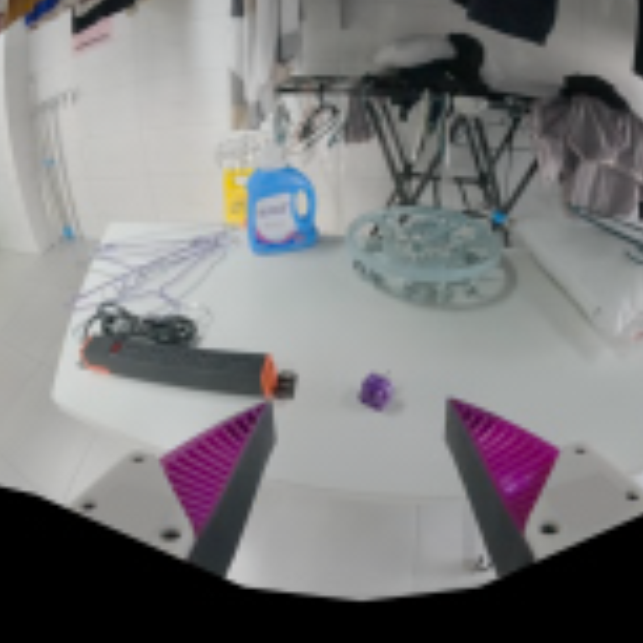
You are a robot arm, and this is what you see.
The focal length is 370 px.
**Question:** Is the camera more than 19 in away from the black power strip at pixel [178, 342]?
**Answer:** Yep.

**Question:** whether the white table at pixel [355, 472] is farther from the viewer than the spot at [94, 102]
**Answer:** Nope.

**Question:** i need the depth for the spot at [203, 187]
Give it in inches.
**Answer:** 95.5 in.

**Question:** Camera distance of the spot at [77, 250] (inches)?
**Answer:** 113.4 in.

